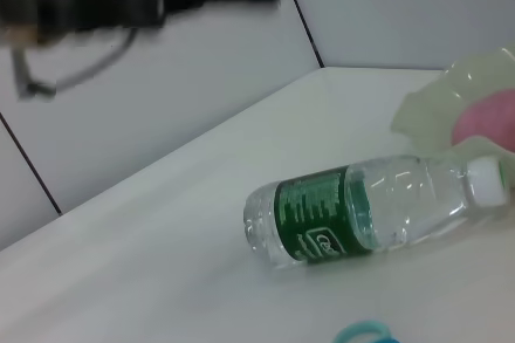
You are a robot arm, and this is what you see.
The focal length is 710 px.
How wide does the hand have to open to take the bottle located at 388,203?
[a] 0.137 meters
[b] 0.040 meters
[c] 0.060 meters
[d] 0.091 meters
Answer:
[c] 0.060 meters
